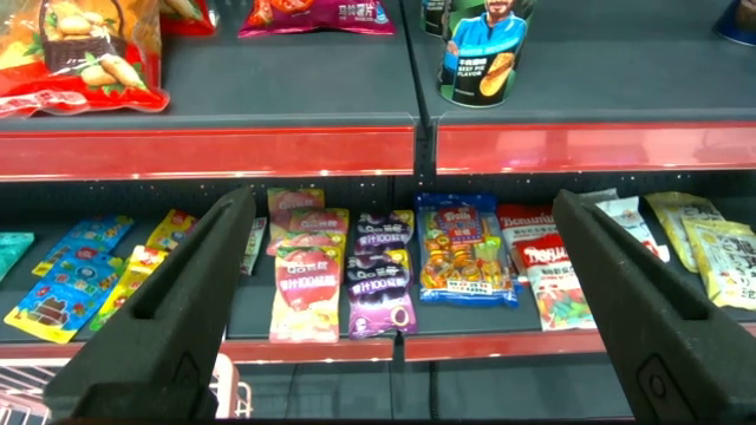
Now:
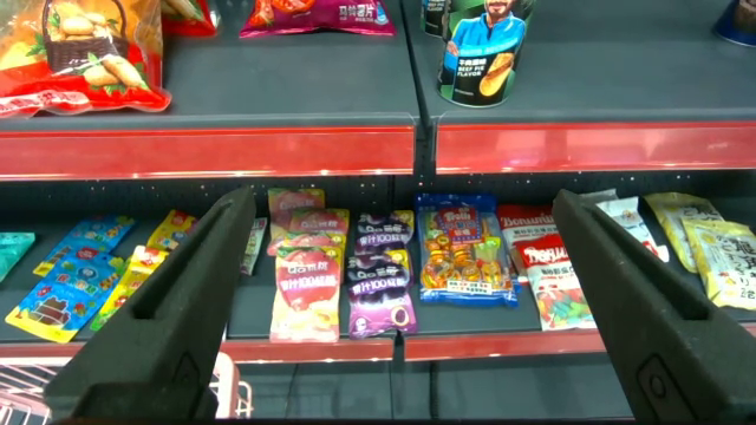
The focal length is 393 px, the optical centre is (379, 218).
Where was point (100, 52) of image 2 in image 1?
[98, 52]
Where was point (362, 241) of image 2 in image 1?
[361, 241]
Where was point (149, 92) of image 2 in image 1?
[147, 92]
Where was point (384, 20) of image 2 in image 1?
[384, 19]
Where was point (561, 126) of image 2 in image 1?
[562, 127]
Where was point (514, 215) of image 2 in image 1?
[514, 215]
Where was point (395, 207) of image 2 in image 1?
[394, 207]
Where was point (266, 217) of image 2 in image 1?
[265, 217]
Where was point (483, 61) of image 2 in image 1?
[484, 61]
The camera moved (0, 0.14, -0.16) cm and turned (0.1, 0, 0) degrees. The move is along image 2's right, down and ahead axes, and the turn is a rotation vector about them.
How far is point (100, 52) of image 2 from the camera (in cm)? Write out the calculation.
In image 1: (98, 52)
Lens distortion: small
Without the rotation = (98, 52) rotated by (-0.1, 0, 0) degrees = (98, 53)
Shift in x = 98 - 100 = -2 px, too small to triangulate
Depth by eye ≈ 31.6 cm
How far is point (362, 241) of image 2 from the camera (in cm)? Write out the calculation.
In image 1: (361, 241)
Lens distortion: small
Without the rotation = (361, 241) rotated by (-0.1, 0, 0) degrees = (361, 242)
Shift in x = 361 - 362 = -1 px, too small to triangulate
Depth by eye ≈ 73.2 cm
